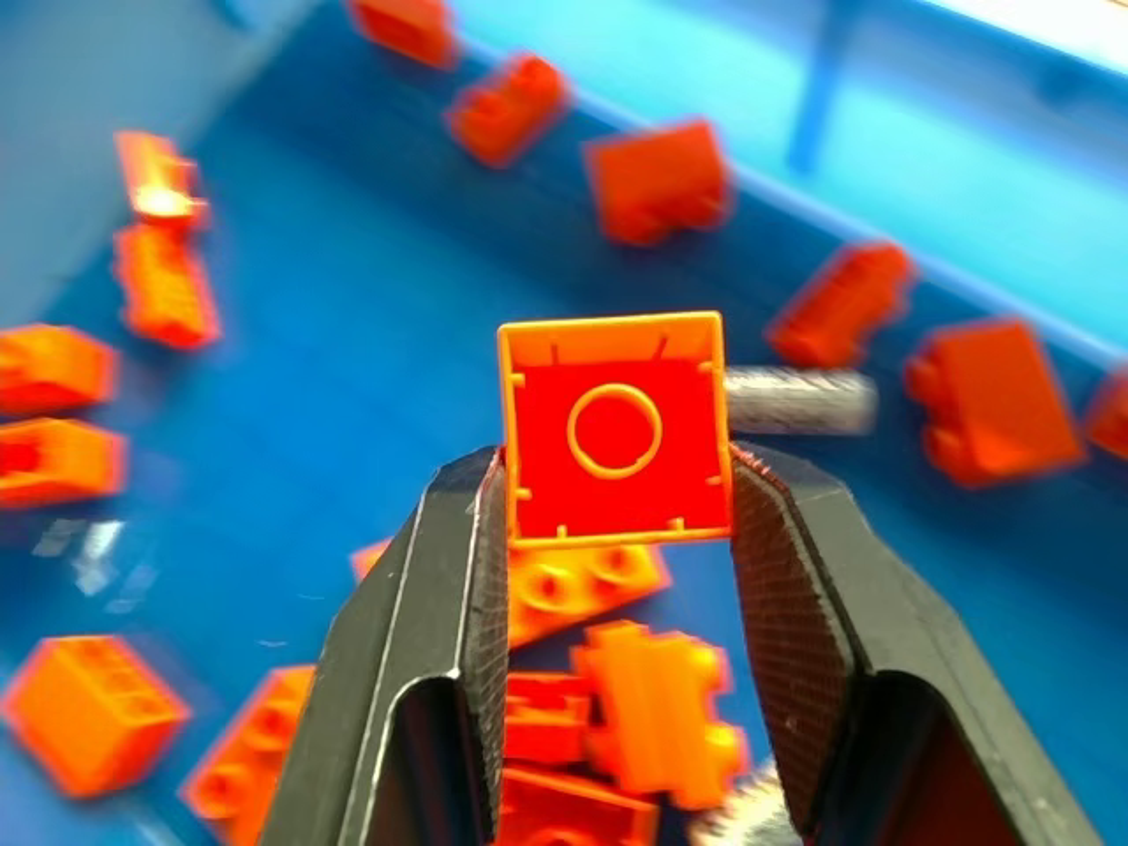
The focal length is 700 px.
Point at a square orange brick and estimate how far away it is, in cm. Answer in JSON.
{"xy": [615, 429], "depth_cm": 10.0}
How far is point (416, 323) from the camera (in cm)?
18.2
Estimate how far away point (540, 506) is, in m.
0.100
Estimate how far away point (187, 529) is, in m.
0.176
